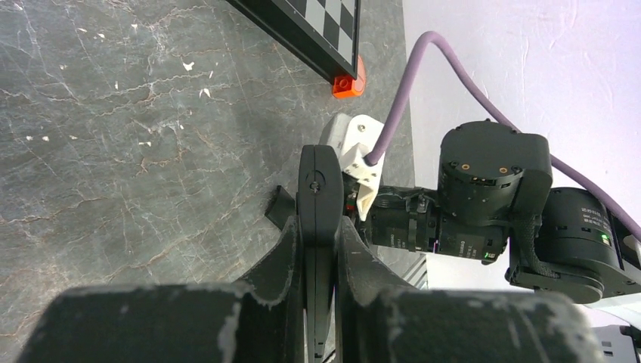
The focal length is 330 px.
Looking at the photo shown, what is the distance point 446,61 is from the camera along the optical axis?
29.36 inches

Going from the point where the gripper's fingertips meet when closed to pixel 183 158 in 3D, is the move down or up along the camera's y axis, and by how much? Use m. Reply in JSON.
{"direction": "up", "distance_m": 0.038}

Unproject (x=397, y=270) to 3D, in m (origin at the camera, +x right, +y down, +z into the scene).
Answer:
(0.146, 0.180, 0.667)

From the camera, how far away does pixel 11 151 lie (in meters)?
0.175

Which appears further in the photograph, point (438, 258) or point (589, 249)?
point (438, 258)

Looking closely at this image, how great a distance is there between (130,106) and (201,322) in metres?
0.241

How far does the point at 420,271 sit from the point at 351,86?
53.7cm

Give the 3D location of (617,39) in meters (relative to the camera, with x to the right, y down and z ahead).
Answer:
(0.537, -0.262, 0.595)

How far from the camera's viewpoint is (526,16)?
2.168 ft

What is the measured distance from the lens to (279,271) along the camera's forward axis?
8.6cm

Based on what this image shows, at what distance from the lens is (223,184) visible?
11.64 inches

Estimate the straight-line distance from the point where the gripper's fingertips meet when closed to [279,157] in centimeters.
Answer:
22.4

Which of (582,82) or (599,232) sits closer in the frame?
(599,232)

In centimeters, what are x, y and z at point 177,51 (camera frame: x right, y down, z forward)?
(-11.9, -10.5, 26.0)

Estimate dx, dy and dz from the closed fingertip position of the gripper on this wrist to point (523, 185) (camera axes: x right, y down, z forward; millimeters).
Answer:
(130, -17, 61)

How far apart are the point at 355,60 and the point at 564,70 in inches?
18.86

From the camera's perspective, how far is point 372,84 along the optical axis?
58.6 cm

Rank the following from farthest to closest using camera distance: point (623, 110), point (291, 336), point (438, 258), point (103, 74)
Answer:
point (438, 258), point (623, 110), point (103, 74), point (291, 336)

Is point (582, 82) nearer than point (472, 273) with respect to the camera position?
Yes

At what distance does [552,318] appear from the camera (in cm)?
3.2

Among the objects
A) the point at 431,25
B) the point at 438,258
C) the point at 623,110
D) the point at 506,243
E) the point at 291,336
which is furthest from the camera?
the point at 438,258

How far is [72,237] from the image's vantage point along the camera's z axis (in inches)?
7.74

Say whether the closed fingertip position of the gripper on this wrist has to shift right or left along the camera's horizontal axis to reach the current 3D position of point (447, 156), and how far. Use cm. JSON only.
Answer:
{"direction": "right", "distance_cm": 8.2}

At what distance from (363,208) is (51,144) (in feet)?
0.681

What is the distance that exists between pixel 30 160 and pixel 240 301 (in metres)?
0.213

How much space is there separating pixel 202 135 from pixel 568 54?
71.5 centimetres

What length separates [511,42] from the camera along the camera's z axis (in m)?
0.681
